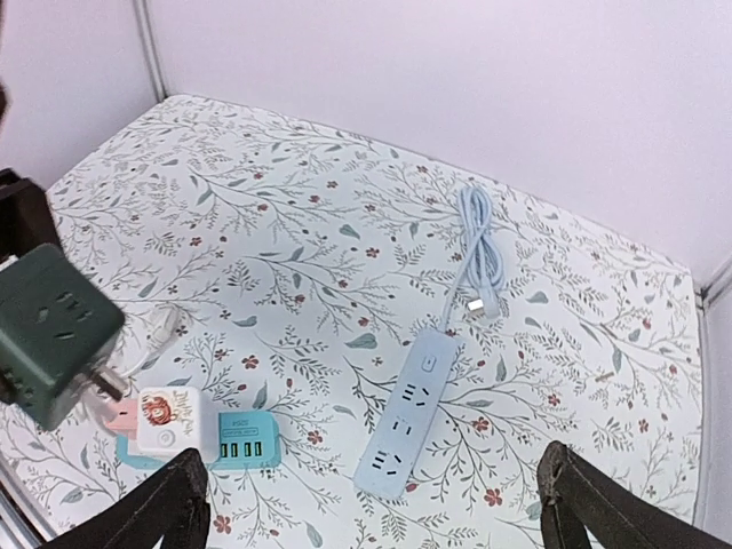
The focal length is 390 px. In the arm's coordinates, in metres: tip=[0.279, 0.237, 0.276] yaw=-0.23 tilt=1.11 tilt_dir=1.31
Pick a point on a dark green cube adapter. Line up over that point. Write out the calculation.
Dark green cube adapter: at (60, 325)
Spot straight below the gripper: (356, 519)
Error right in the picture ≈ -0.124 m
Error up in the picture ≈ 0.045 m
Picture right, in the arm's axes = (cos(yaw), sin(yaw)) = (cos(-0.23), sin(-0.23)) = (0.974, -0.228)
Picture up, in the arm's axes = (-sin(yaw), cos(yaw)) = (0.228, 0.974)
Move = error right * picture right + error up * picture up = -0.124 * (0.974, -0.228) + 0.045 * (0.228, 0.974) = (-0.111, 0.072) m
Goal = tip + move = (0.279, 0.237) + (-0.111, 0.072) = (0.168, 0.309) m
Length of the move = sqrt((-0.111)^2 + 0.072^2) = 0.132 m
Lined up before the move (within 0.02 m)? 0.132 >= 0.02, so no
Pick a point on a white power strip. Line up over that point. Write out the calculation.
White power strip: at (387, 462)
Spot straight below the gripper: (356, 519)
Error right in the picture ≈ 0.026 m
Error up in the picture ≈ 0.049 m
Picture right, in the arm's axes = (cos(yaw), sin(yaw)) = (cos(-0.23), sin(-0.23)) = (0.974, -0.228)
Picture up, in the arm's axes = (-sin(yaw), cos(yaw)) = (0.228, 0.974)
Move = error right * picture right + error up * picture up = 0.026 * (0.974, -0.228) + 0.049 * (0.228, 0.974) = (0.036, 0.042) m
Goal = tip + move = (0.279, 0.237) + (0.036, 0.042) = (0.315, 0.279) m
Length of the move = sqrt(0.036^2 + 0.042^2) = 0.055 m
Lined up before the move (within 0.02 m)? 0.055 >= 0.02, so no
